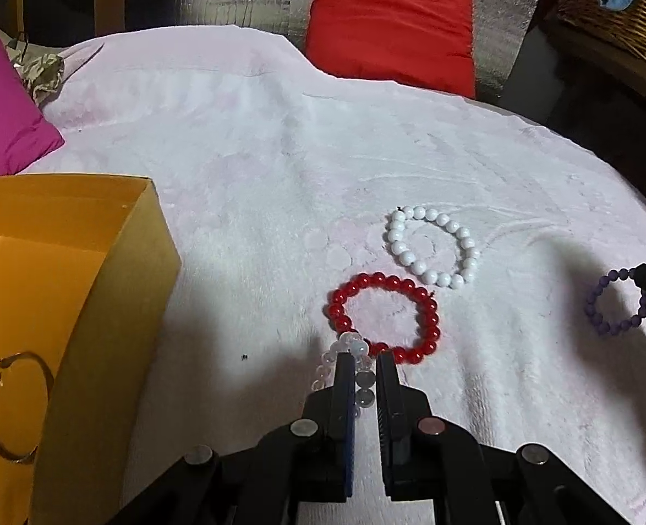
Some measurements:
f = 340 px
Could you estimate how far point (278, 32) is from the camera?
77.1 cm, roughly.
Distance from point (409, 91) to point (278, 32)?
52.3 cm
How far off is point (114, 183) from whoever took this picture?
It's about 13.8 cm away.
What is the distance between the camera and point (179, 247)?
Its depth is about 20.9 cm.
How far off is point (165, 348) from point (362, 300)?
They're about 11.5 cm apart.
